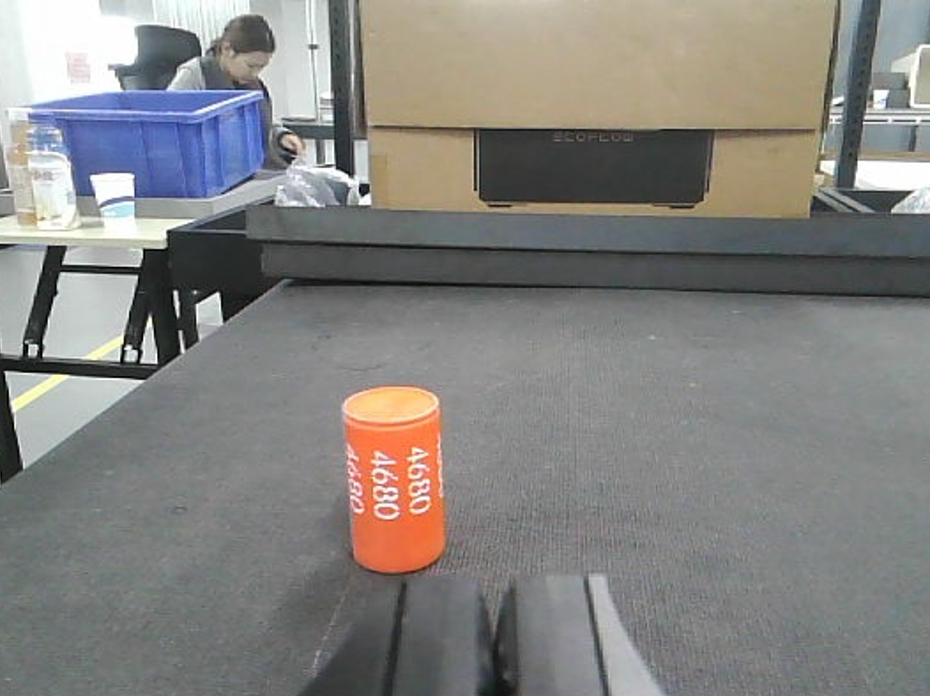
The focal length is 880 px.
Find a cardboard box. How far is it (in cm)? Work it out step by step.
Pixel: (602, 71)
Edge pixels: (366, 108), (824, 108)
Size in the image = 824 - 366 = 458 px
Real size: about 46.7 cm
Depth = focal length * real size / size in the image = 880 * 46.7 / 458 = 89.7 cm
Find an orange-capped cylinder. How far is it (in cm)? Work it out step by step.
Pixel: (395, 463)
Edge pixels: (390, 387), (398, 572)
Size in the image = sqrt((398 - 390)^2 + (572 - 387)^2) = 185 px
Real size: about 8.9 cm
Depth = focal length * real size / size in the image = 880 * 8.9 / 185 = 42.3 cm
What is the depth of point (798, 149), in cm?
90.5
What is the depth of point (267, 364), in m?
0.716
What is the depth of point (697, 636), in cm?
37.6
